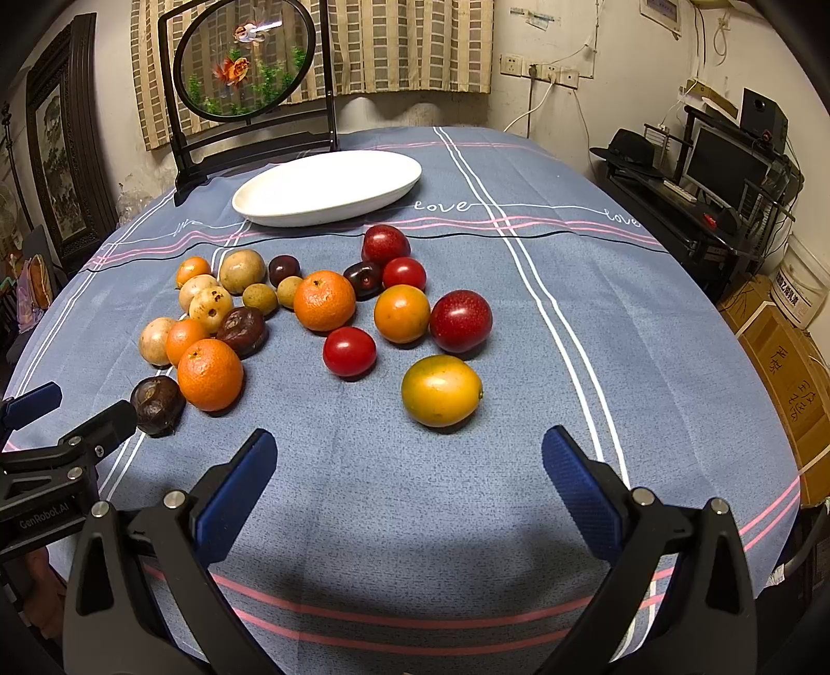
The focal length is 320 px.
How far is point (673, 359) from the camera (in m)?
0.19
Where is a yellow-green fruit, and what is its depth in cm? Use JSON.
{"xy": [441, 391], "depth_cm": 15.3}
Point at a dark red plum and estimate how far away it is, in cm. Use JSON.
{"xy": [460, 321], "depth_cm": 18.5}
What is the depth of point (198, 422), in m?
0.17
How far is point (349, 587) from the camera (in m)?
0.11
